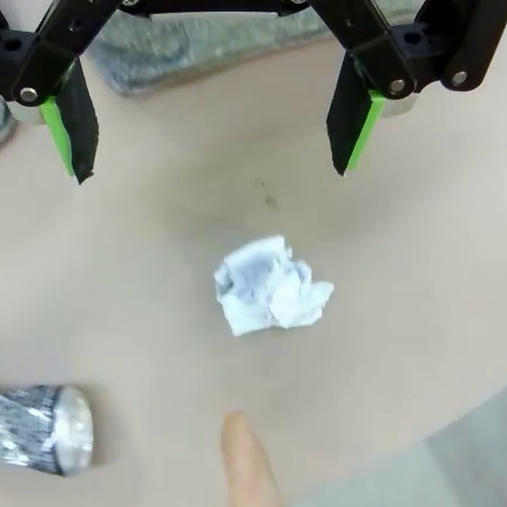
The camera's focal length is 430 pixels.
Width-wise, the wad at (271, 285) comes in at 2.1 inches.
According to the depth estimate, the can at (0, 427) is 7.3 inches from the camera.
